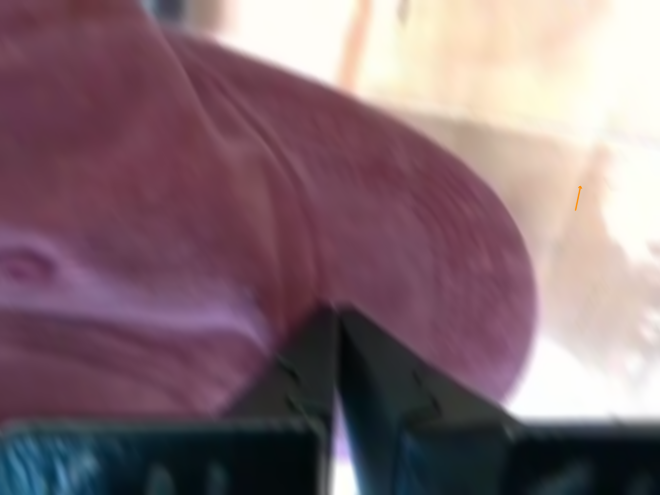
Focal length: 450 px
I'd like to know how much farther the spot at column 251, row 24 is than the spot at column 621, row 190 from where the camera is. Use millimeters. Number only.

53

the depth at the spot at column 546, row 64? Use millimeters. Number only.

154

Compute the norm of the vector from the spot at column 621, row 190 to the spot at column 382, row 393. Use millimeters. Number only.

124

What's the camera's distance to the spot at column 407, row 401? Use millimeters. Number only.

64

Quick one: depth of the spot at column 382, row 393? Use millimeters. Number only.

68

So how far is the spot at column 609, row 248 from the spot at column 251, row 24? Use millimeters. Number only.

171

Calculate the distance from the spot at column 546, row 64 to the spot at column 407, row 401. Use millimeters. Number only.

137

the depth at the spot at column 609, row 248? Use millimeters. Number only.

151

